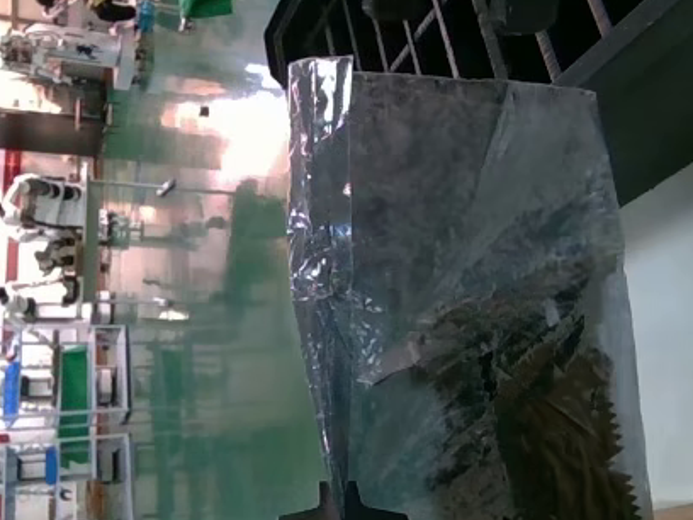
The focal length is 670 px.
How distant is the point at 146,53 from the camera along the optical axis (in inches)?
241.49

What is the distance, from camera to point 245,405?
3686mm

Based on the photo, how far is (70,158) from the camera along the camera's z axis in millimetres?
7253

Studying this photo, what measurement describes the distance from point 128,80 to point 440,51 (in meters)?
6.20

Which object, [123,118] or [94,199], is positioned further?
[123,118]

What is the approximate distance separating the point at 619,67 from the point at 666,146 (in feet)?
0.39

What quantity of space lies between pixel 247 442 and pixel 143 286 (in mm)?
2931

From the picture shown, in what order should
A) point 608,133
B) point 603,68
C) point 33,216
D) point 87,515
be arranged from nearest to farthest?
point 603,68 → point 608,133 → point 33,216 → point 87,515

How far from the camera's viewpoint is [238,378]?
3.79 metres

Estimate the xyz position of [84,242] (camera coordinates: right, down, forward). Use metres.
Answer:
(-1.833, -0.124, 4.563)

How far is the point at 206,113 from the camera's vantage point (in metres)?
4.47

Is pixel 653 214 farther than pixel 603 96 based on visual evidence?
Yes

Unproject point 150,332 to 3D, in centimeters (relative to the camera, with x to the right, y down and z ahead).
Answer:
(-175.6, 64.5, 588.0)

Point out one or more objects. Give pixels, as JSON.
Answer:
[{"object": "graphics card", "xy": [573, 451]}, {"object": "bag", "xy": [471, 298]}]

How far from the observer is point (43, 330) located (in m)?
6.32

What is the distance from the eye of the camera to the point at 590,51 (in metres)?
0.33

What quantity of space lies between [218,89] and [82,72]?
2.84 metres

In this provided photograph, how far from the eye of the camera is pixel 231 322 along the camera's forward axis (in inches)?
154.56
